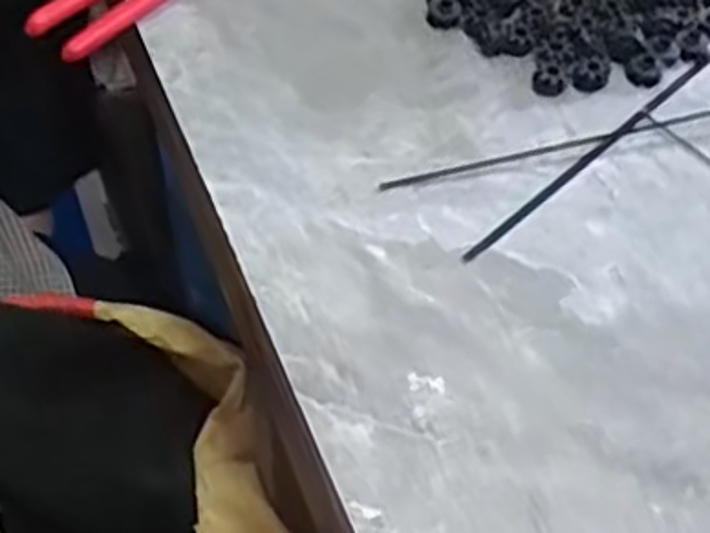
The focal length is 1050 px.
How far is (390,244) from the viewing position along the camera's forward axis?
49.6 centimetres

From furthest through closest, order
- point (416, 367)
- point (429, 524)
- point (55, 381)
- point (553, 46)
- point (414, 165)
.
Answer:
point (55, 381) > point (553, 46) > point (414, 165) > point (416, 367) > point (429, 524)

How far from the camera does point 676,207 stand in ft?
1.718

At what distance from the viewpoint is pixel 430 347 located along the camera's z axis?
0.456 meters

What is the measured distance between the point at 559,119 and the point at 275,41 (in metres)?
0.162

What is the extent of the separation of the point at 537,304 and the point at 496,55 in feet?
0.573

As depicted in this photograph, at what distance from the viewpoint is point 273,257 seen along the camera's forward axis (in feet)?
1.596

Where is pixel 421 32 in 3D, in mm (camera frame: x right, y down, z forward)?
(38, -133, 600)

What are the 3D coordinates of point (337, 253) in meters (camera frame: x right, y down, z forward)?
(-0.008, -0.006, 0.492)

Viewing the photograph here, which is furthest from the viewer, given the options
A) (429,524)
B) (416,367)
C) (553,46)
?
(553,46)

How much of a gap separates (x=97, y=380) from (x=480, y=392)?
1.090 feet

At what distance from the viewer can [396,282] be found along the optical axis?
0.478m

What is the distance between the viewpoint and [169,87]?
569mm

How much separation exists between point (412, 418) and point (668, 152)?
0.214 m

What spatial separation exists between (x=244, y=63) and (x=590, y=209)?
0.203 m

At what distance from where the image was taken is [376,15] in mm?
611

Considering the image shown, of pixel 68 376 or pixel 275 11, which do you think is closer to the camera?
pixel 275 11

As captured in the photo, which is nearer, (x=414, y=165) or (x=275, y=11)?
(x=414, y=165)

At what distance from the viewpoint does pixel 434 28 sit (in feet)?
1.975

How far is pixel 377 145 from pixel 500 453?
0.607 ft

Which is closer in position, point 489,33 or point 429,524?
point 429,524

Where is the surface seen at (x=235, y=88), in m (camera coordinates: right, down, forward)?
(-0.064, -0.095, 0.561)

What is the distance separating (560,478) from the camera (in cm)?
41.6
